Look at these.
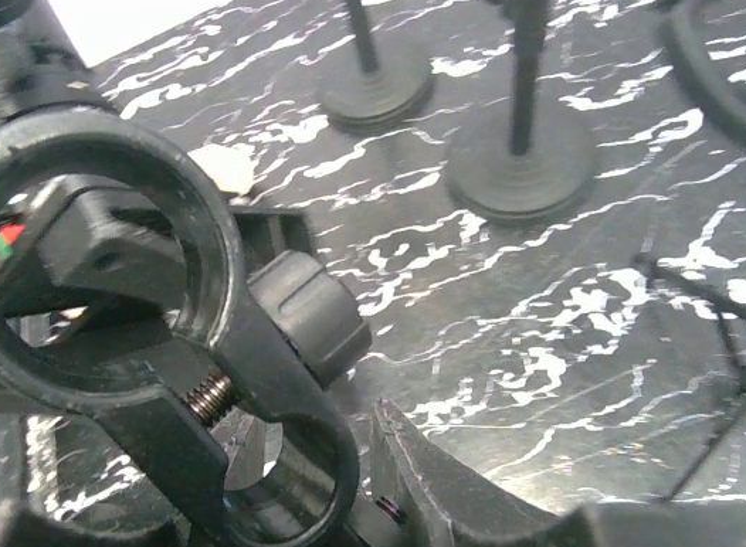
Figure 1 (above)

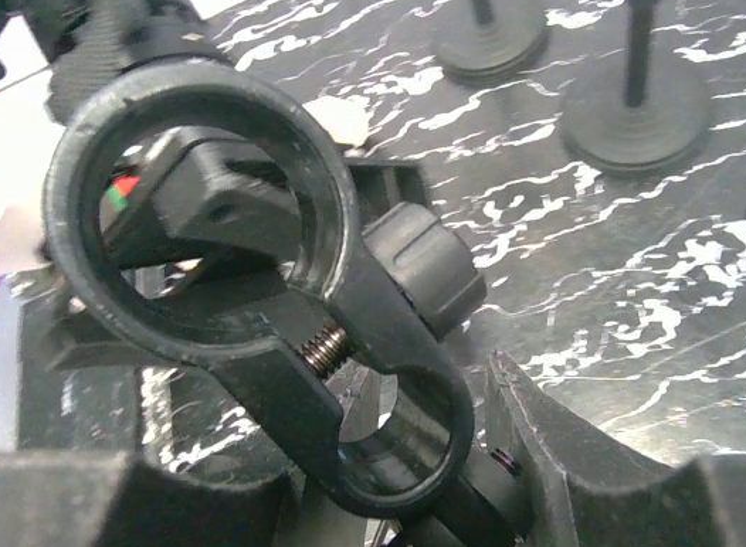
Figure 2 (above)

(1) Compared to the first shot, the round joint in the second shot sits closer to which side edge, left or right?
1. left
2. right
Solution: 2
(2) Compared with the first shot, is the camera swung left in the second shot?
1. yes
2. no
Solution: 1
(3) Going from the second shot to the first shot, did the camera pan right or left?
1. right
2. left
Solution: 1
